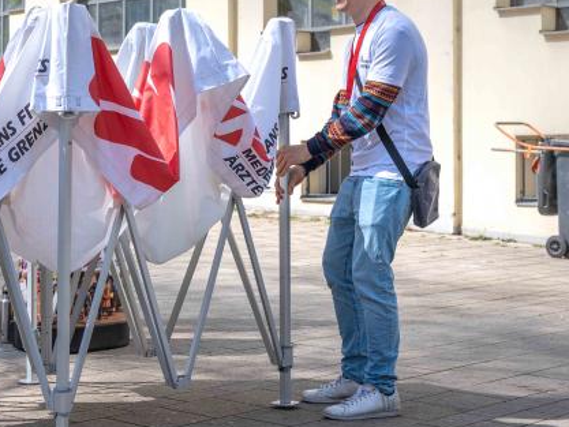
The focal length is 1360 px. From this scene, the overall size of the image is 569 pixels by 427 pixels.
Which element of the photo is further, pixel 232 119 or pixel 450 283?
pixel 450 283

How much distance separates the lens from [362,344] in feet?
20.4

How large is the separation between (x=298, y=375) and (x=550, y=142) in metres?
7.16

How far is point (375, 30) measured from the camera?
5966 mm

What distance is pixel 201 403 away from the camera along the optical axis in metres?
6.32

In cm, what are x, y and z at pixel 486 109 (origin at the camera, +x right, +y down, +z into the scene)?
(226, -116, 1529)

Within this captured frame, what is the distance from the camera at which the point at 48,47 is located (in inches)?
208

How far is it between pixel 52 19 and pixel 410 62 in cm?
160

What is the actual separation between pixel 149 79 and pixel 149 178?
1.97 ft

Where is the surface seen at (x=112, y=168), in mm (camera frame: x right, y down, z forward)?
(-702, -183, 5518)

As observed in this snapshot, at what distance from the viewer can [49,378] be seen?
665 cm

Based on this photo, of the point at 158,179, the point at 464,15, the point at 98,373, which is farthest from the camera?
the point at 464,15

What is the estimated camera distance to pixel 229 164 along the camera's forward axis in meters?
6.16

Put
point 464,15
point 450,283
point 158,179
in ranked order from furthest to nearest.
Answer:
point 464,15
point 450,283
point 158,179

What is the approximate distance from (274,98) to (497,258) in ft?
24.4

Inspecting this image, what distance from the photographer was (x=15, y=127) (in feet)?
17.7

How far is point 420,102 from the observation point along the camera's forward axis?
19.9 feet

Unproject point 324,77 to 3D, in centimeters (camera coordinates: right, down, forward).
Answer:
(50, -173, 1722)

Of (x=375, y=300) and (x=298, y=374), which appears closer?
(x=375, y=300)

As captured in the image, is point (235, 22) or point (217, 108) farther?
point (235, 22)

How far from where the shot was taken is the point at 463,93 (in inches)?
612

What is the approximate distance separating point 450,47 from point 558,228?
9.78 feet

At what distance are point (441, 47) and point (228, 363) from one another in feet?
29.5
